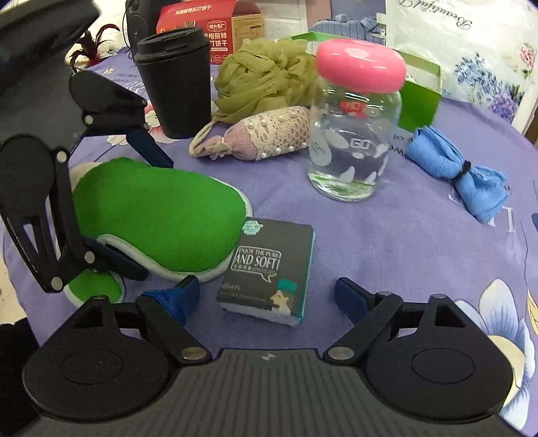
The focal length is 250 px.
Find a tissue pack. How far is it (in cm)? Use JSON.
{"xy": [269, 268], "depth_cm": 13.5}
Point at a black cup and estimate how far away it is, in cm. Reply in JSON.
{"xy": [179, 84], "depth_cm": 21.8}
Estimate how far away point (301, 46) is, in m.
0.23
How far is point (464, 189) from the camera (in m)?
0.20
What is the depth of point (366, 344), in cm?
5.8
